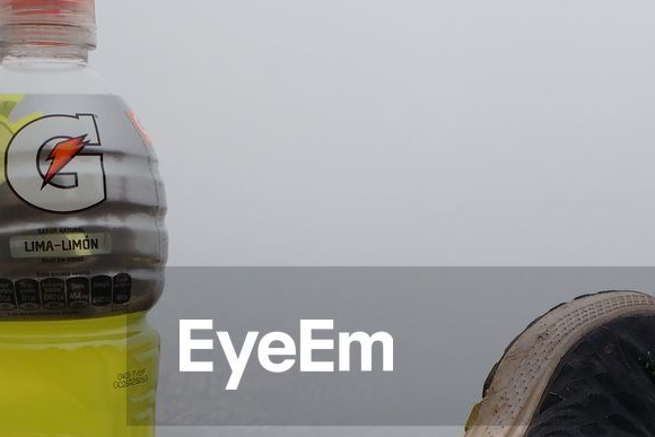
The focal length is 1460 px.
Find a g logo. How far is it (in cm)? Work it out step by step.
Position in the image: (58, 164)
Opposite edges: (23, 124), (95, 204)
Size in the image = √((95 - 23)² + (204 - 124)²) = 108 px
Actual size ≈ 3.3 cm
Depth = focal length × actual size / size in the image = 1460 × 3.3 / 108 = 44.6 cm
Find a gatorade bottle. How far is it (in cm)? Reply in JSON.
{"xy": [51, 401], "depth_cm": 46.9}
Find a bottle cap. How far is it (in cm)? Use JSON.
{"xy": [42, 0], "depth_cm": 44.8}
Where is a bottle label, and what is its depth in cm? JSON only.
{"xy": [45, 210], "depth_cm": 44.7}
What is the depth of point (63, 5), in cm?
45.2
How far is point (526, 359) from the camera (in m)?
0.55
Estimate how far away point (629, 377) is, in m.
0.54
